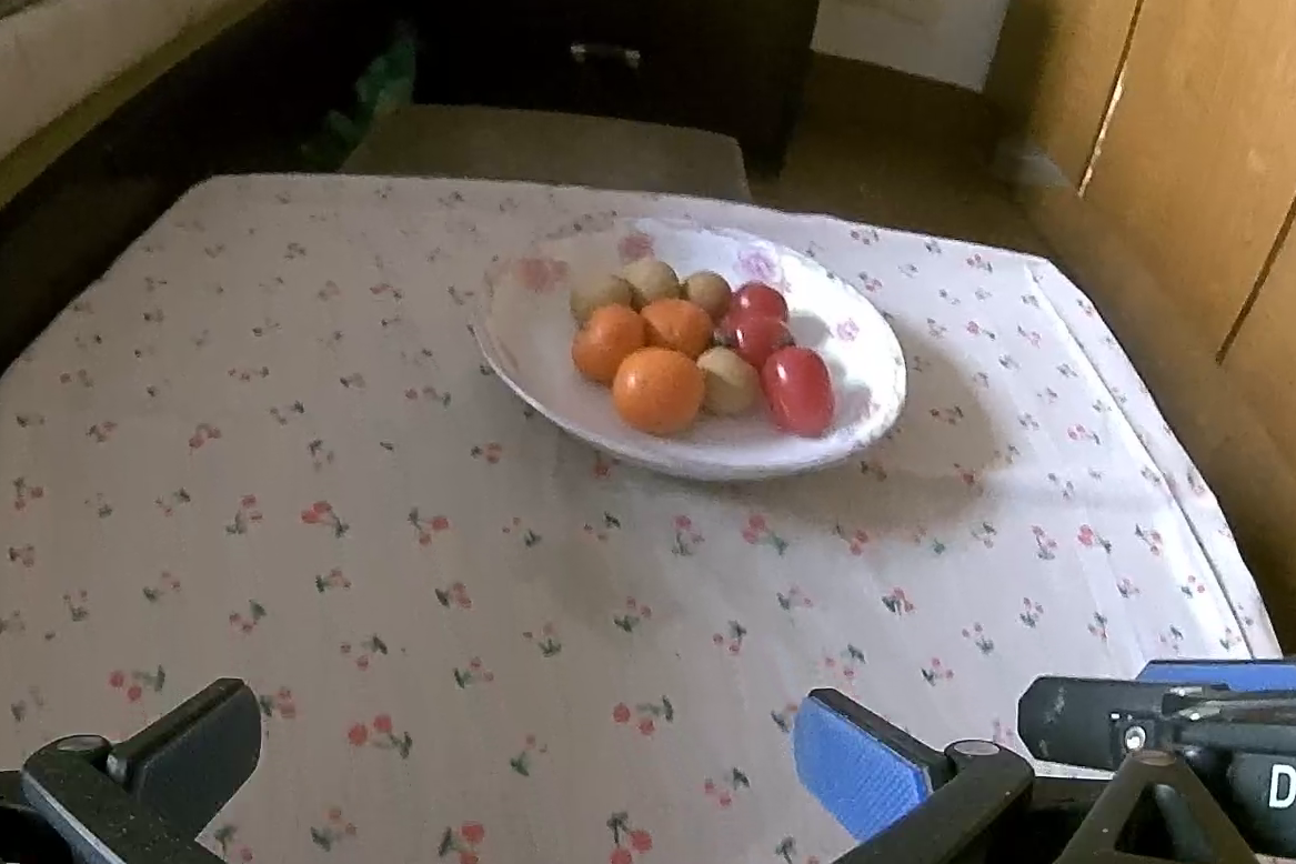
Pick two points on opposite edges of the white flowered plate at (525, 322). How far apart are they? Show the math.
Real size: about 17.6 cm
Opposite edges: (483, 302), (903, 399)
Apparent size = sqrt((903 - 483)^2 + (399 - 302)^2) = 431 px
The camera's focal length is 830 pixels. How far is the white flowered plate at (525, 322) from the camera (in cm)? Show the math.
Distance from the camera = focal length * real size / apparent size = 830 * 17.6 / 431 = 33.9 cm
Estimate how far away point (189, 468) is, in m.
0.300
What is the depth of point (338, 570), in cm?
27.5
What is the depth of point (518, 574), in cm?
28.1
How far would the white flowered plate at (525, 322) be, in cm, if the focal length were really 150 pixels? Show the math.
Distance from the camera = focal length * real size / apparent size = 150 * 17.6 / 431 = 6.1 cm
